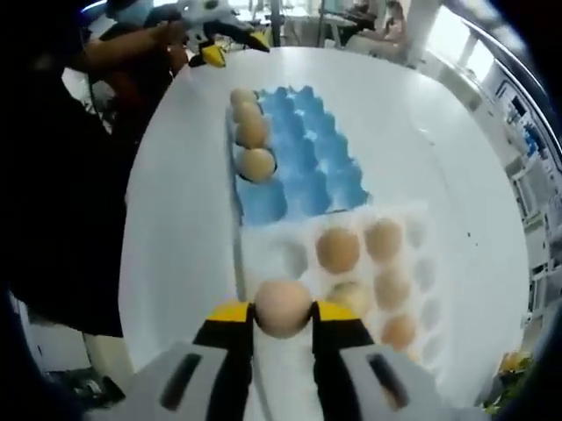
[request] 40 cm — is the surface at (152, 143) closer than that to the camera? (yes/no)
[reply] Yes.
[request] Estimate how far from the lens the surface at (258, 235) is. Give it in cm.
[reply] 17.3
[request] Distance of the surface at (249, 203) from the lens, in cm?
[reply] 18.5
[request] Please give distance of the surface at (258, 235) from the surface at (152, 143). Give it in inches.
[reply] 11.0
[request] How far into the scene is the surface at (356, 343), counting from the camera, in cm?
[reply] 6.3
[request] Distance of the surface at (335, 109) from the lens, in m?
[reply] 0.284
